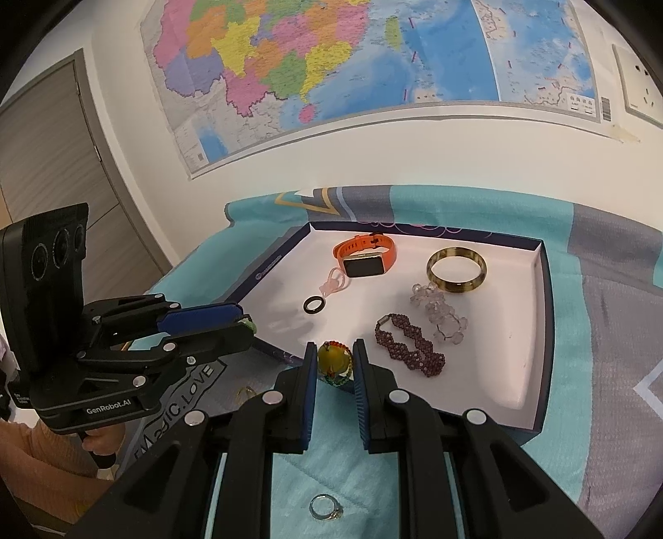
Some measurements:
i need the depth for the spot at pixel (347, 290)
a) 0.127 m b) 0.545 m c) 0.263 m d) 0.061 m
c) 0.263 m
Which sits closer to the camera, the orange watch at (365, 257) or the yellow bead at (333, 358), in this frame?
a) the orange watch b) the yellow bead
b) the yellow bead
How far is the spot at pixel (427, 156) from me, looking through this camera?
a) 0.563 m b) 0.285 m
b) 0.285 m
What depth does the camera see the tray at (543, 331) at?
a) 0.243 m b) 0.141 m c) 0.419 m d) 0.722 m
b) 0.141 m
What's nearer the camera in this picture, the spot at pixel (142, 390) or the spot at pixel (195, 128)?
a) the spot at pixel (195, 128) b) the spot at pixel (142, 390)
b) the spot at pixel (142, 390)
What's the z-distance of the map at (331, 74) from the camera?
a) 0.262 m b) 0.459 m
a) 0.262 m
